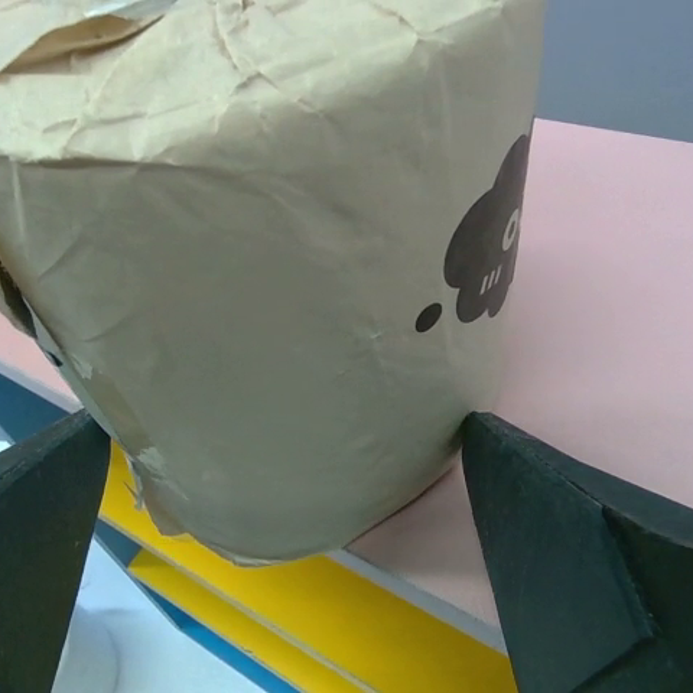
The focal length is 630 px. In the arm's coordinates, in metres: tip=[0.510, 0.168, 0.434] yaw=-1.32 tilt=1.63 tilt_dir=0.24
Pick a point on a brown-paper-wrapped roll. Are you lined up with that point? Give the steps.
Brown-paper-wrapped roll: pixel (231, 169)
Where the gripper would land if it went straight down: (344, 636)
Offset right in the picture: about 0.008 m, ignoring height (the point only appears left of the landing spot because of the viewpoint)
Offset up in the picture: about -0.027 m, ignoring height (the point only appears above the landing spot because of the viewpoint)
Picture right, in the arm's axes = (cos(yaw), sin(yaw)) = (cos(-1.32), sin(-1.32)) = (0.248, -0.969)
Picture up, in the arm's axes = (-sin(yaw), cos(yaw)) = (0.969, 0.248)
Move = offset right * picture right + offset up * picture up = 0.008 * (0.248, -0.969) + (-0.027) * (0.969, 0.248) = (-0.024, -0.014) m
Target = tip + move = (0.510, 0.168) + (-0.024, -0.014) = (0.486, 0.154) m
Distance to move = sqrt((-0.024)^2 + (-0.014)^2) = 0.028 m
Lined up (within 0.02 m)? 0.028 >= 0.02, so no
